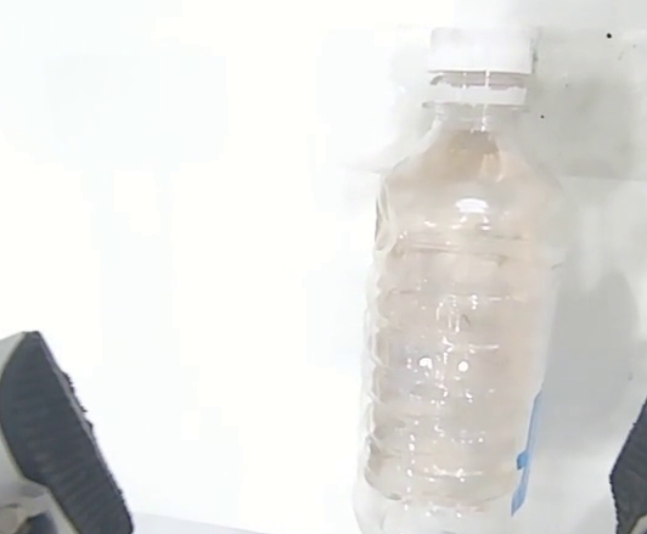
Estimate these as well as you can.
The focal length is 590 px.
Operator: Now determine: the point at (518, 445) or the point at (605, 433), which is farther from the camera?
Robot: point at (605, 433)
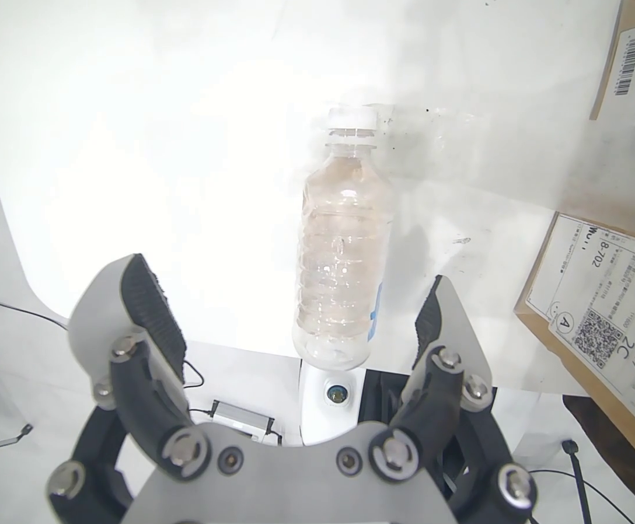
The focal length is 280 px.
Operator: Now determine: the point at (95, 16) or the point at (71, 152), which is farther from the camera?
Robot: point at (71, 152)
